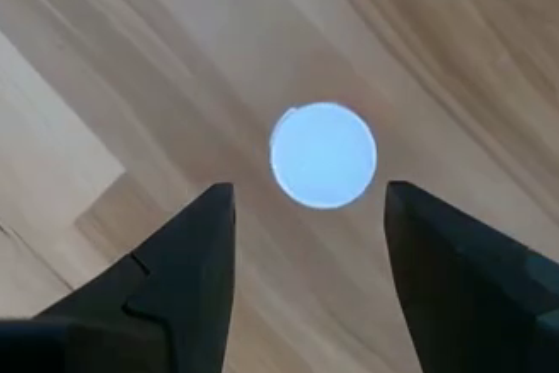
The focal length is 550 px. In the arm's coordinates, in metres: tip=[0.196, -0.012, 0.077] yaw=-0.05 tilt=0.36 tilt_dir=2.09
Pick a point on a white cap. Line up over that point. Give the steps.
White cap: at (321, 137)
Spot straight below the gripper: (331, 178)
Error right in the picture ~ -0.002 m
Error up in the picture ~ 0.010 m
Picture right, in the arm's axes = (cos(yaw), sin(yaw)) = (cos(-0.05), sin(-0.05)) = (0.999, -0.050)
Picture up, in the arm's axes = (-sin(yaw), cos(yaw)) = (0.050, 0.999)
Move = error right * picture right + error up * picture up = -0.002 * (0.999, -0.050) + 0.010 * (0.050, 0.999) = (-0.001, 0.010) m
Target = tip + move = (0.196, -0.012) + (-0.001, 0.010) = (0.195, -0.002) m
Length of the move = sqrt((-0.001)**2 + 0.010**2) = 0.010 m
Lined up to begin with (within 0.02 m)? 0.010 < 0.02, so yes
